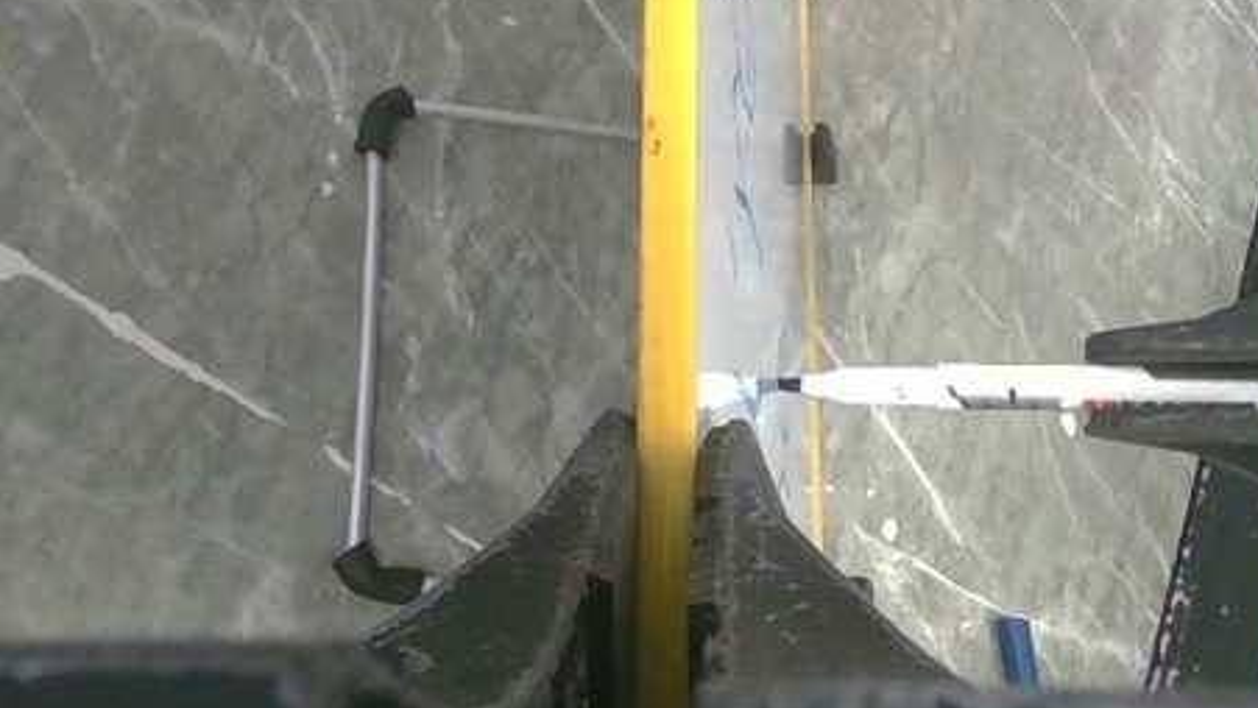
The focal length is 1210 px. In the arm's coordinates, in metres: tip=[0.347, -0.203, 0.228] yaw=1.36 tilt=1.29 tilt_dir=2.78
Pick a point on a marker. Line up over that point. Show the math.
Marker: pixel (1058, 383)
Where the gripper would land: (323, 607)
Offset right in the picture ≈ 0.115 m
Offset up in the picture ≈ 0.039 m
Picture right, in the arm's axes = (cos(yaw), sin(yaw)) = (cos(1.36), sin(1.36)) = (0.209, 0.978)
Picture up, in the arm's axes = (-sin(yaw), cos(yaw)) = (-0.978, 0.209)
Move = offset right × picture right + offset up × picture up = 0.115 × (0.209, 0.978) + 0.039 × (-0.978, 0.209) = (-0.014, 0.121) m
Goal = tip + move = (0.347, -0.203) + (-0.014, 0.121) = (0.333, -0.082) m
Length of the move = √((-0.014)² + 0.121²) = 0.122 m
Lined up before moving (within 0.02 m)? 0.122 ≥ 0.02, so no
